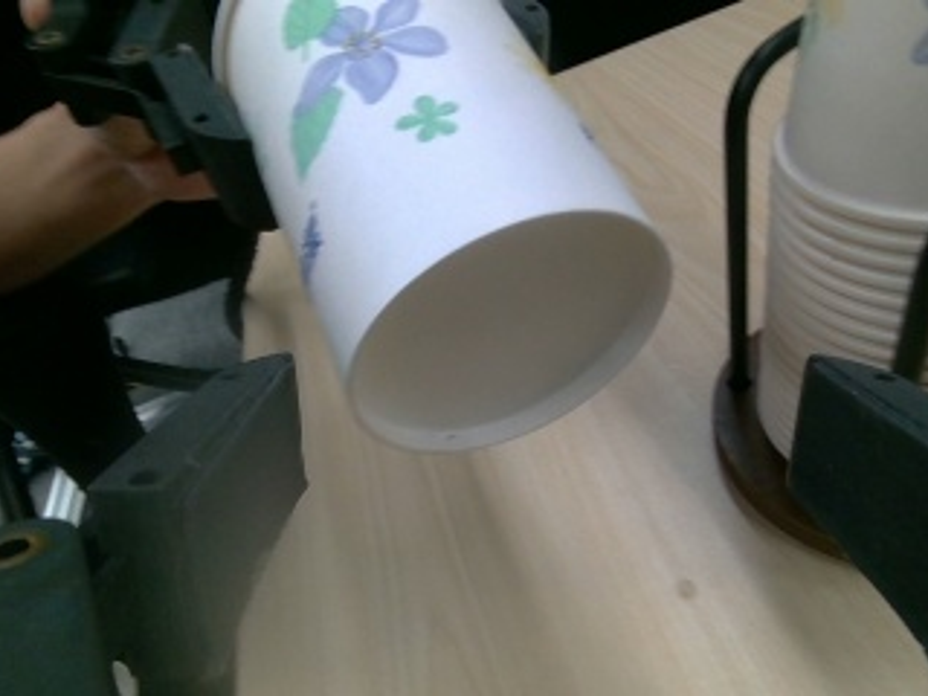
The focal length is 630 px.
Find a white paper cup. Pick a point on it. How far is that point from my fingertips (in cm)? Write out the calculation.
Where the fingertips would meet: pixel (538, 384), depth ≈ 11.2 cm
White paper cup: pixel (482, 253), depth ≈ 7.9 cm
Ahead = object depth − fingertip depth = 7.9 − 11.2 = -3.3 cm
Right of the fingertips ≈ -1.0 cm
Down from the fingertips ≈ -1.8 cm
Straight-line distance = √(ahead² + right² + down²) = √((-3.3)² + (-1.0)² + (-1.8)²) = 3.9 cm
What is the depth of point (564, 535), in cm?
21.9
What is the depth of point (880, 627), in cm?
17.4
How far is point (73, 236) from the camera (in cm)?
33.3
